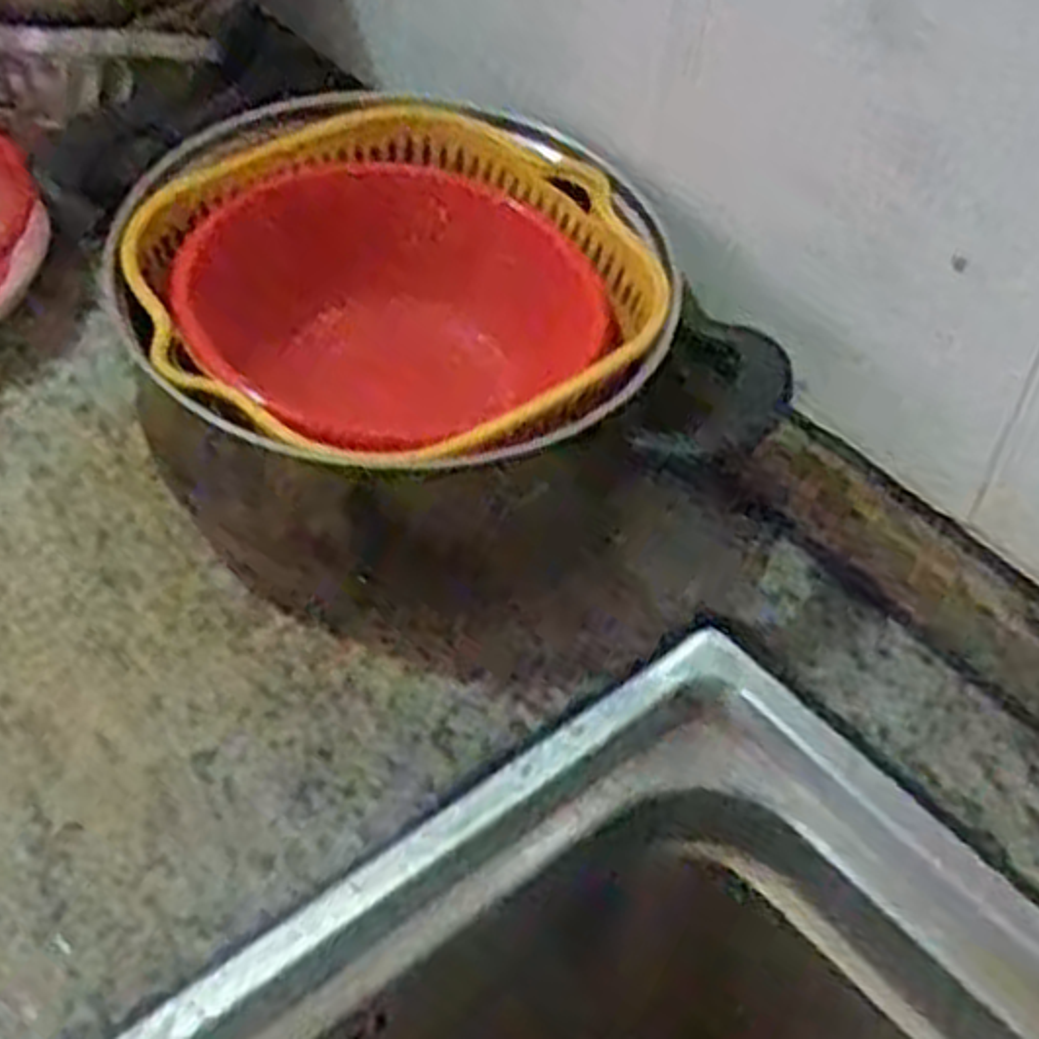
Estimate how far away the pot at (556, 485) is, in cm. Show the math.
Opposite edges: (136, 381), (791, 381)
Physical size ≈ 28.8 cm
Size in the image = 791 − 136 = 655 px
Focal length ≈ 1490 px
Depth = focal length × physical size / size in the image = 1490 × 28.8 / 655 = 65.5 cm
